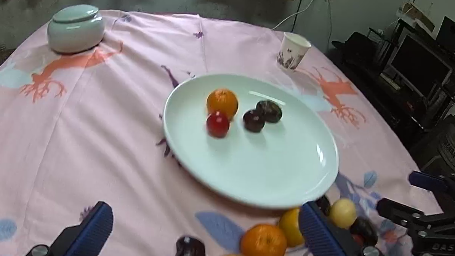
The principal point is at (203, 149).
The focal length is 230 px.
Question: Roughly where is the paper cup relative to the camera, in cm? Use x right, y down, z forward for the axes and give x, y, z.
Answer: (20.7, -20.6, 48.2)

